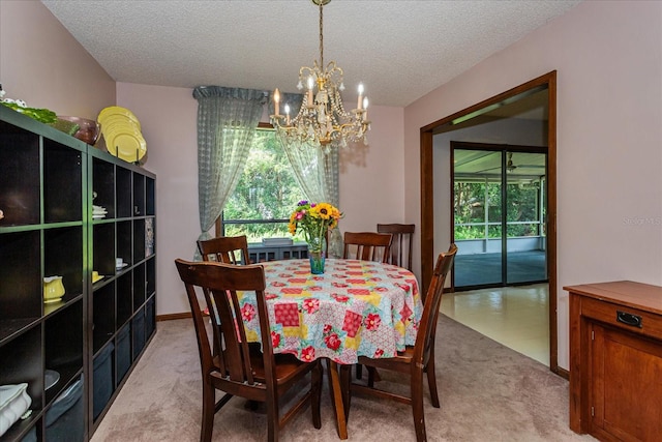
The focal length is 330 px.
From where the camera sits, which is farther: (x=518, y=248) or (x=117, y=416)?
(x=518, y=248)

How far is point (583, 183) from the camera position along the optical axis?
2.28 m

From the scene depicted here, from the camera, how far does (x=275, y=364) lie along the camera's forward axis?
61.3 inches

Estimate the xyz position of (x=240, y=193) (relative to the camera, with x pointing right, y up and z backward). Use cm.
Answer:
(-109, 34, -396)

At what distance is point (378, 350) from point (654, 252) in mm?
1687

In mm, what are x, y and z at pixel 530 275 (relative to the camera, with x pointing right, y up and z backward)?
(3211, -884, -5316)

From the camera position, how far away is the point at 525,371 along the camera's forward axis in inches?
97.2

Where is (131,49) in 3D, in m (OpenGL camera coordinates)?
(-1.70, 1.47, -2.82)

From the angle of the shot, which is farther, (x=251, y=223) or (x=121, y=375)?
(x=251, y=223)

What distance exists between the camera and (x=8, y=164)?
4.36 feet

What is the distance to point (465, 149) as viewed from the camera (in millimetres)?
4824

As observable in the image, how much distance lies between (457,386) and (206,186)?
308cm

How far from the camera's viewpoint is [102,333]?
2053 mm

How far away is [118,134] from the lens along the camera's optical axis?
297 cm

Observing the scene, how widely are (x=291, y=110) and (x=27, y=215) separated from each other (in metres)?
2.99

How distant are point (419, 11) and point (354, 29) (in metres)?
0.50

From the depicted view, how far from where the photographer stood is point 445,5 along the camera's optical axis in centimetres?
225

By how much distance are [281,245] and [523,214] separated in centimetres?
397

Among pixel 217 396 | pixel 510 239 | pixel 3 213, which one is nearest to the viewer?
pixel 3 213

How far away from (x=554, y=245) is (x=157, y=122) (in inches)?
157

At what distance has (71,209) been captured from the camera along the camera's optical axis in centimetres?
168

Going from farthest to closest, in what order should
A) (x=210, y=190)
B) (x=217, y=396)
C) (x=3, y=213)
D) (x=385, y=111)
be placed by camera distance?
(x=385, y=111) > (x=210, y=190) > (x=217, y=396) > (x=3, y=213)

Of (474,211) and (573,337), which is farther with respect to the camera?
(474,211)
